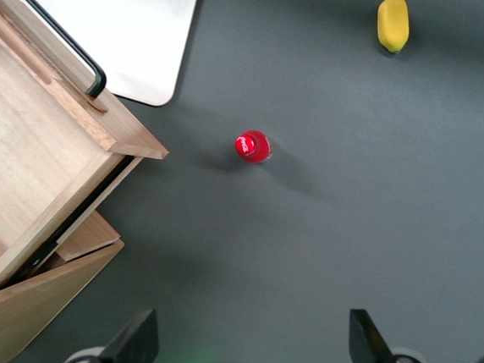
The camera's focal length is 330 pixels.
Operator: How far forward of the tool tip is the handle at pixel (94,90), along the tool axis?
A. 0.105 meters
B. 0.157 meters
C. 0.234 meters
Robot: C
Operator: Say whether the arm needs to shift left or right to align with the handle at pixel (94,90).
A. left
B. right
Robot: A
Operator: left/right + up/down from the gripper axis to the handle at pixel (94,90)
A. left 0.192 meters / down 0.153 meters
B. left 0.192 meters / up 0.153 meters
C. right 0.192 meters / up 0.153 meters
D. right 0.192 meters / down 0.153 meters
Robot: B
